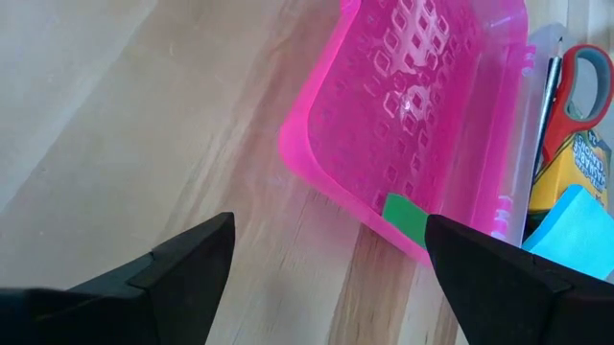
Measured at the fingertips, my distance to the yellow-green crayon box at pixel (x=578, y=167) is 21 cm.
